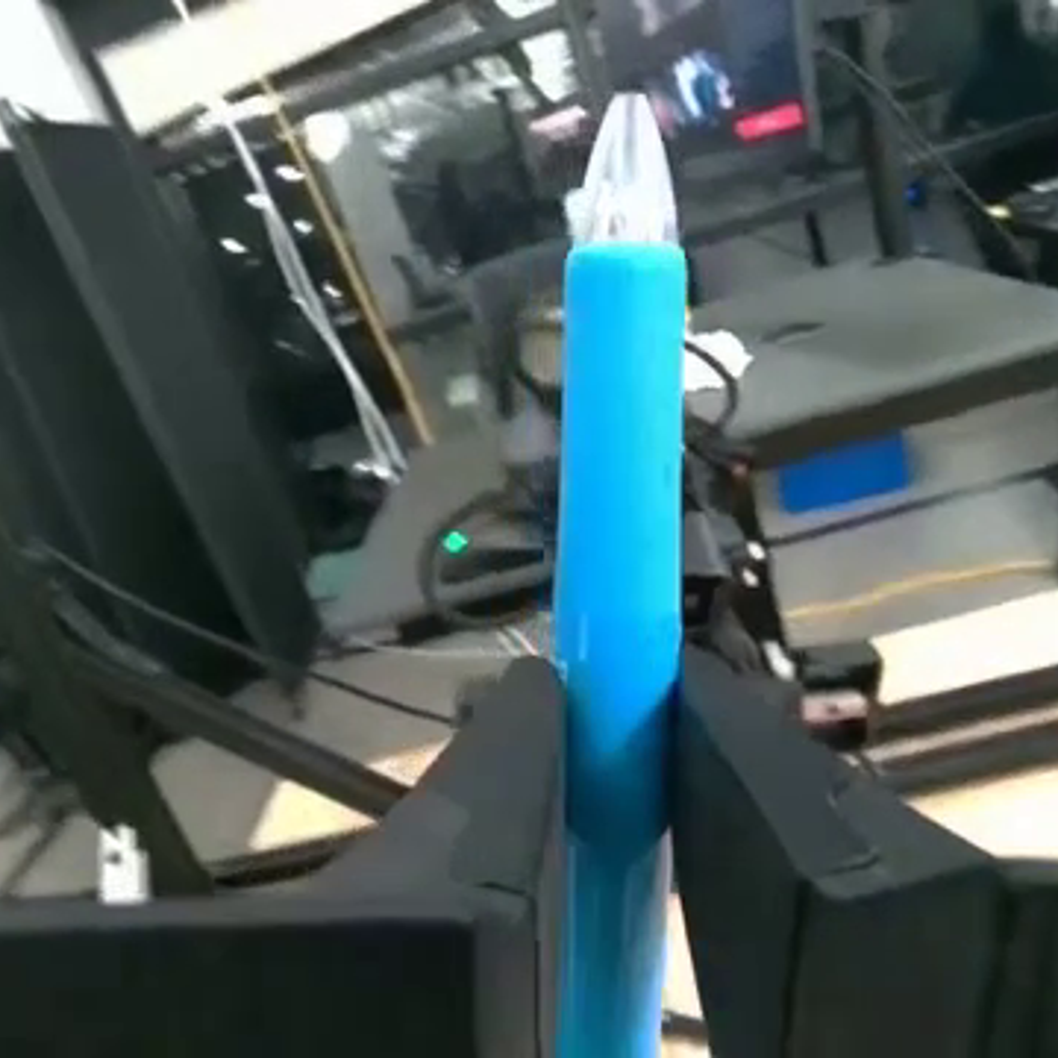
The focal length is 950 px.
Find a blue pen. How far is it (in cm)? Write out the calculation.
Pixel: (624, 280)
Edge pixels: (556, 576), (680, 578)
Apparent size = sqrt((680 - 556)^2 + (578 - 576)^2) = 124 px
Actual size ≈ 1.3 cm
Distance = focal length * actual size / apparent size = 950 * 1.3 / 124 = 10.0 cm
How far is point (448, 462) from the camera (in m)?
1.342
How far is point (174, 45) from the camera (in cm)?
316.6
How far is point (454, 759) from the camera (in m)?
0.077
